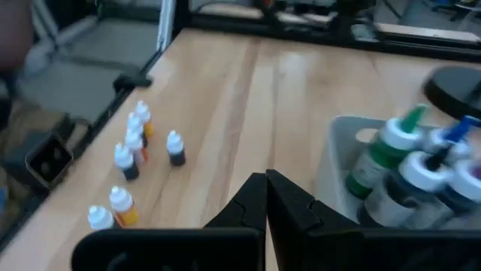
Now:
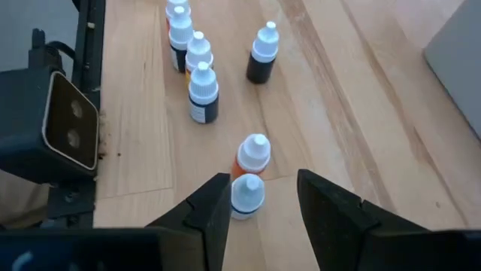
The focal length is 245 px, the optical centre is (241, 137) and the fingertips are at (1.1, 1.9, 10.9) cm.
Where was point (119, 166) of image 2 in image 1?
[65, 190]
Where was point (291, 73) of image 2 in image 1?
[202, 165]
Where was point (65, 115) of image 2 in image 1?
[48, 153]
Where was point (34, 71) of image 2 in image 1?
[45, 132]
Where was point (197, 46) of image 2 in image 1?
[130, 137]
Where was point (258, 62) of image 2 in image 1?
[170, 153]
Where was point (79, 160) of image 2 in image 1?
[44, 178]
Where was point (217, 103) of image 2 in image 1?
[138, 172]
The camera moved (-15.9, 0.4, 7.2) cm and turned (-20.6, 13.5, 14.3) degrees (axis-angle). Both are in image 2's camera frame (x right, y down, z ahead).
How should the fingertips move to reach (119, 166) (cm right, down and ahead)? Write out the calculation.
In image 1: (65, 190)
Lens distortion: small
With the camera's turn undone = (65, 190) rotated by (20.6, -13.5, -14.3) degrees = (-17, 160)
Disparity in x = -17 - 119 = -136 px
Pixels from centre = -17 - 241 = -258 px
Depth = (focal length * move right - pixels from centre * move ahead) / disparity = (245 * (-15.9) - (-258) * 7.2) / (-136) = (-3895.5 - (-1857.6)) / (-136) = -2037.9 / (-136) = 15.0 cm
Right of the camera = (x - centre x) * depth / focal length = (119 - 241) * 15.0 / 245 = -7.5 cm
Down from the camera = (y - centre y) * depth / focal length = (166 - 137) * 15.0 / 245 = 1.8 cm
From the fingertips = (right, down, depth) - fingertips = (-7.5, 1.8, 15.0) - (1.1, 1.9, 10.9) = (-8.6, -0.1, 4.1) cm
Between the fingers? no
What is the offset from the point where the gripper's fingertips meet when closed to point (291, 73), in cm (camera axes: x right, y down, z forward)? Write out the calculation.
In image 1: (202, 165)
Lens distortion: small
With the camera's turn undone = (202, 165) rotated by (20.6, -13.5, -14.3) degrees = (136, 92)
Disparity in x = 136 - 291 = -155 px
Pixels from centre = 136 - 241 = -105 px
Depth = (focal length * move right - pixels from centre * move ahead) / disparity = (245 * (-15.9) - (-105) * 7.2) / (-155) = (-3895.5 - (-756)) / (-155) = -3139.5 / (-155) = 20.3 cm
Right of the camera = (x - centre x) * depth / focal length = (291 - 241) * 20.3 / 245 = 4.1 cm
Down from the camera = (y - centre y) * depth / focal length = (73 - 137) * 20.3 / 245 = -5.3 cm
From the fingertips = (right, down, depth) - fingertips = (4.1, -5.3, 20.3) - (1.1, 1.9, 10.9) = (3.0, -7.2, 9.4) cm
Between the fingers? no
